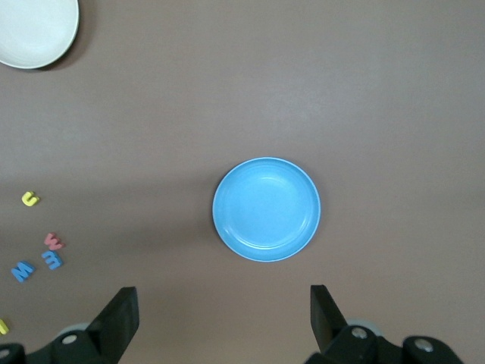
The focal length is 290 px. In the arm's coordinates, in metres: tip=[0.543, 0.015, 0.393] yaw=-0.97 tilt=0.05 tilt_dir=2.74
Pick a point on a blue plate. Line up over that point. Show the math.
Blue plate: pixel (266, 210)
Spot straight below the gripper: (245, 185)
Error right in the picture ~ 0.039 m
Error up in the picture ~ -0.049 m
Picture right, in the arm's axes = (cos(yaw), sin(yaw)) = (cos(-0.97), sin(-0.97)) = (0.565, -0.825)
Picture up, in the arm's axes = (-sin(yaw), cos(yaw)) = (0.825, 0.565)
Move = error right * picture right + error up * picture up = 0.039 * (0.565, -0.825) + (-0.049) * (0.825, 0.565) = (-0.018, -0.060) m
Target = tip + move = (0.543, 0.015) + (-0.018, -0.060) = (0.525, -0.045) m
Distance to move = sqrt((-0.018)**2 + (-0.060)**2) = 0.063 m
Lined up already (within 0.02 m)? 0.063 >= 0.02, so no
